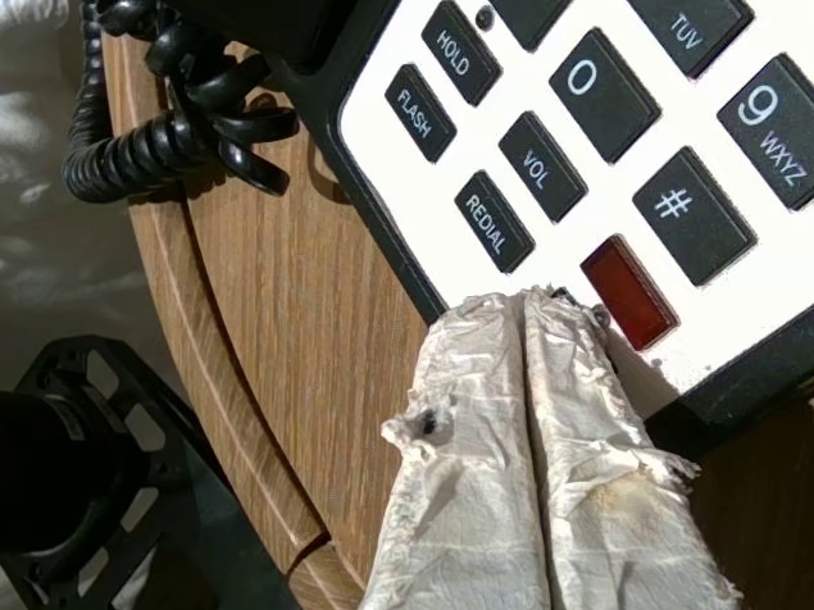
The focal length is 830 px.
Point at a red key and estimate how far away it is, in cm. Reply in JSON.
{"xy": [630, 290], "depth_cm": 11.6}
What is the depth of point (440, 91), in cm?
13.5
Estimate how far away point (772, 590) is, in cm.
15.0
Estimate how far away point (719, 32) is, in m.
0.099
